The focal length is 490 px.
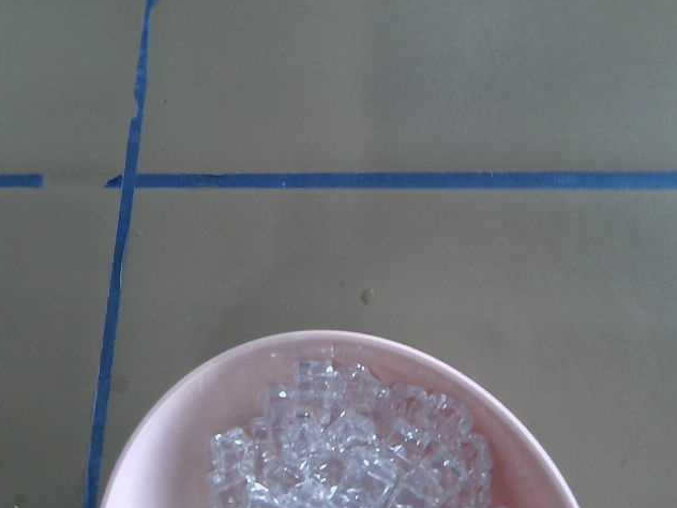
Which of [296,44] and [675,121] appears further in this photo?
[296,44]

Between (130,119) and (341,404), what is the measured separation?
26.1 centimetres

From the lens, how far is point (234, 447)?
0.260 metres

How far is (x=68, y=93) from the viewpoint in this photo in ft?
1.262

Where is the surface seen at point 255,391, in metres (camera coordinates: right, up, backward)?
(-0.042, -0.070, -0.251)

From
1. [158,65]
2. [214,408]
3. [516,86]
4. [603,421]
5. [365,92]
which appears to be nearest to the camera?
[214,408]

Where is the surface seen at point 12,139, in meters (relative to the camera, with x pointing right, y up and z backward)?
(-0.259, 0.091, -0.391)

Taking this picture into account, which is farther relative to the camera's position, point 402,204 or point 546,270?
point 402,204

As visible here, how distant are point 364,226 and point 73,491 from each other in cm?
26.9

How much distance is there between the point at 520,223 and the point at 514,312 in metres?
0.053

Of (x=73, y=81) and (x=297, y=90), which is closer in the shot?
(x=297, y=90)

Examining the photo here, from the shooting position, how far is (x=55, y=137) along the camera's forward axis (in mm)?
382

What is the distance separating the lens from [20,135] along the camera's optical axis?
390 mm

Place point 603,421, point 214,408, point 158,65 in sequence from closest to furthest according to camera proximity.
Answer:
point 214,408
point 603,421
point 158,65

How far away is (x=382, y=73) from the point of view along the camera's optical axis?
32.5 centimetres

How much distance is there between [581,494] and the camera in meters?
0.267

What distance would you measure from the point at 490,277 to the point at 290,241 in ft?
0.417

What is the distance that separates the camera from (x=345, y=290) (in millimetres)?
312

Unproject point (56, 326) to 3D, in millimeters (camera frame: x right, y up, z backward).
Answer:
(-205, -53, -358)

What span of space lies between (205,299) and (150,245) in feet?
0.191

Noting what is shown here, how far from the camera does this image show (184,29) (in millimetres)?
366

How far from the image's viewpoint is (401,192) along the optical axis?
0.312 metres

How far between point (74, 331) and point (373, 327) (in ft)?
0.711
